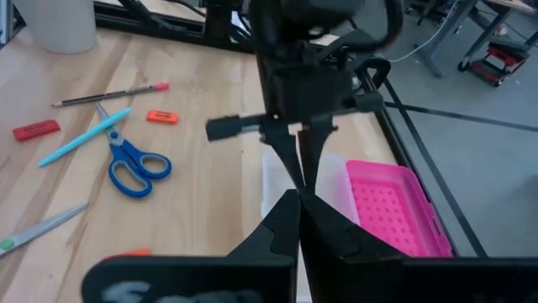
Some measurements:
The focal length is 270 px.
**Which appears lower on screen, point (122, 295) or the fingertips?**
point (122, 295)

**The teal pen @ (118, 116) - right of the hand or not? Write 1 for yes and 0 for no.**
0

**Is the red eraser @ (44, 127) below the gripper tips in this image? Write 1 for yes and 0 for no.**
0

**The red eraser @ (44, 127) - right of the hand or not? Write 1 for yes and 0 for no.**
0

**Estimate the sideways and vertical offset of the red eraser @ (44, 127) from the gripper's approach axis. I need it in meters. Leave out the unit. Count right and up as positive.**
-0.330, -0.044

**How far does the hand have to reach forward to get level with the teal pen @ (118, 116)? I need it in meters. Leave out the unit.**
0.314

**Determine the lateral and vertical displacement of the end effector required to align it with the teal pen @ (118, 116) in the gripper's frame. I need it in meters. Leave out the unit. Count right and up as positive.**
-0.245, -0.038

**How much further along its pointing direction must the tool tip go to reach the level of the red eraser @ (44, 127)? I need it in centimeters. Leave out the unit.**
27.1

